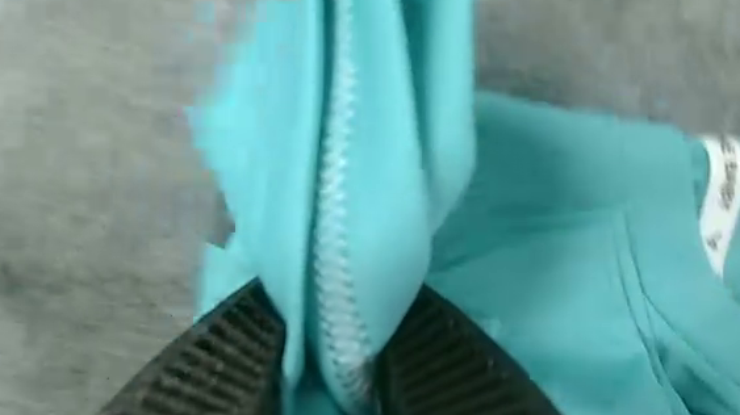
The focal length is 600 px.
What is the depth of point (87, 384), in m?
0.202
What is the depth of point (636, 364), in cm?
17.2
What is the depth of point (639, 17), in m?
0.168
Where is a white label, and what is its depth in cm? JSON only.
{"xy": [722, 191], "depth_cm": 16.7}
